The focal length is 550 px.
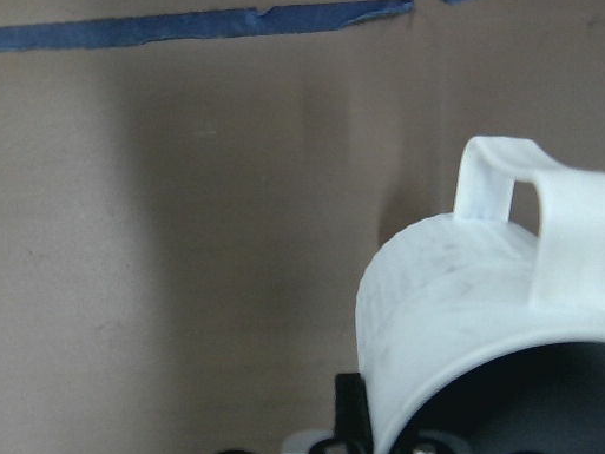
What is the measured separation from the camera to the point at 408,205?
8.61 inches

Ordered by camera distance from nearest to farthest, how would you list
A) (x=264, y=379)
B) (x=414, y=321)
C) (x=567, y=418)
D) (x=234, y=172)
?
1. (x=414, y=321)
2. (x=567, y=418)
3. (x=234, y=172)
4. (x=264, y=379)

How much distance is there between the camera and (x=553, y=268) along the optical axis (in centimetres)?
12.5

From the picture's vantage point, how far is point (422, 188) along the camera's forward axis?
217 mm

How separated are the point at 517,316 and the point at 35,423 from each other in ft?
0.727

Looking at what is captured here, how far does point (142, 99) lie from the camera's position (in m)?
0.207

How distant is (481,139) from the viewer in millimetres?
193

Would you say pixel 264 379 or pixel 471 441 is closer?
pixel 471 441

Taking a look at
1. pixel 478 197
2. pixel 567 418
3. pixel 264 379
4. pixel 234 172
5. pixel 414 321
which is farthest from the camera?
pixel 264 379

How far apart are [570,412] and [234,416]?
0.465 feet

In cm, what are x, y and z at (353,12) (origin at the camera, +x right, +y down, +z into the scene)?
(1.8, -7.8, 19.8)

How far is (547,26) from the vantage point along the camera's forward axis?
0.654ft

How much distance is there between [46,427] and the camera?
25.0 centimetres

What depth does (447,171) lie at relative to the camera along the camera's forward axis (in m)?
0.215

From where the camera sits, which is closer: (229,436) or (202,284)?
(202,284)

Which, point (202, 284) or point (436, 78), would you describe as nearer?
point (436, 78)

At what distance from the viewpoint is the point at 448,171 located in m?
0.215

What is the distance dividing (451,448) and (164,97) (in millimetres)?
157

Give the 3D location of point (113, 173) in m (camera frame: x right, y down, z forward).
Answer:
(-0.074, -0.021, 0.216)

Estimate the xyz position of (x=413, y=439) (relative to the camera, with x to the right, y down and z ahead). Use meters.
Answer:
(0.024, 0.046, 0.118)

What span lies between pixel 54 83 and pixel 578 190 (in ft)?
0.596

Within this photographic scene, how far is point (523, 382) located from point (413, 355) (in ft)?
0.259

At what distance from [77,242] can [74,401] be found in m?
0.076
